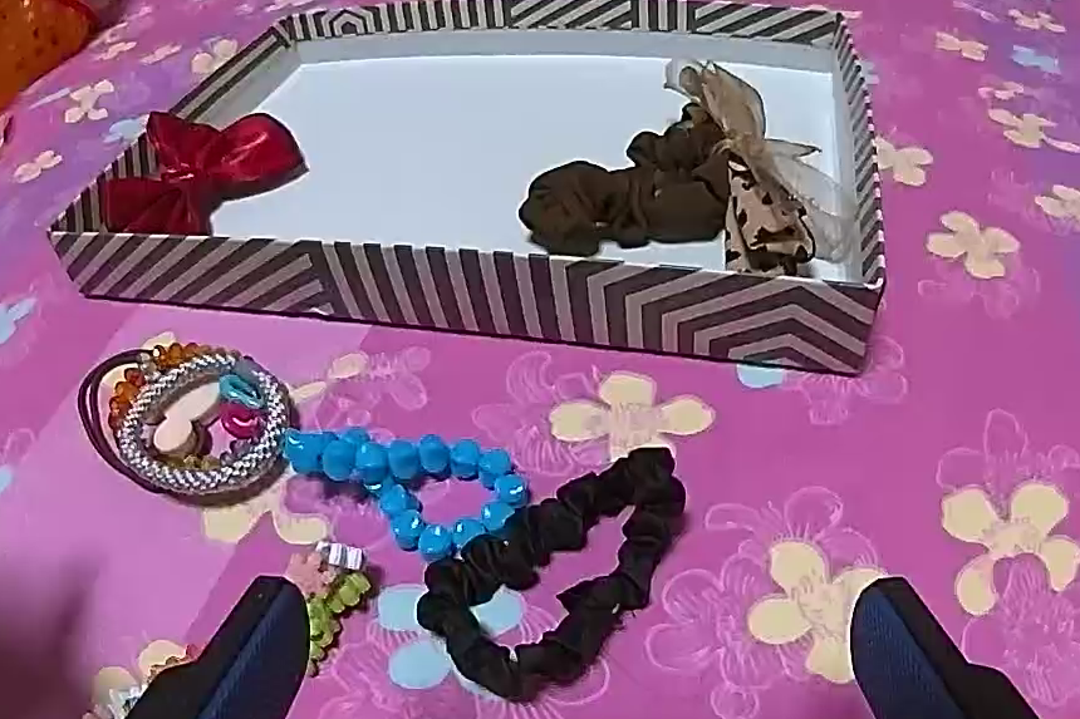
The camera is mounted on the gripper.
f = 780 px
After rotating the picture half a turn, is the black scrunchie located at x=509, y=557 on the right or left of the red bow located at x=201, y=167?
Left.
With columns numbered from the left edge, is the column shift that would bring the red bow located at x=201, y=167 to the centre positive or negative?
Positive.
